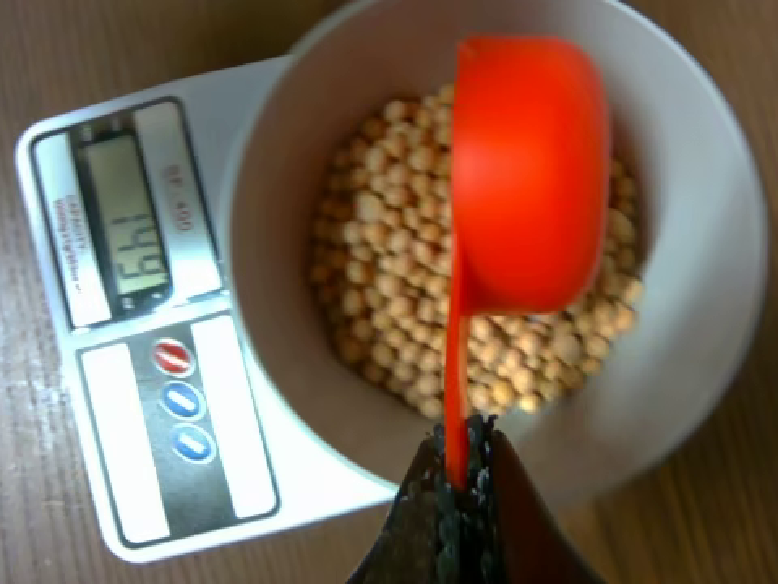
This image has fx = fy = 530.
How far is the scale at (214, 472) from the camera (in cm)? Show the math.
True size ≈ 15.2 cm
Opposite edges: (141, 91), (255, 536)
Apparent size = √((255 - 141)² + (536 - 91)²) = 459 px
Distance = focal length × true size / apparent size = 530 × 15.2 / 459 = 17.6 cm
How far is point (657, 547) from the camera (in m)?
0.198
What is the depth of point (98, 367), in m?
0.173
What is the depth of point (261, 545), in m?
0.188
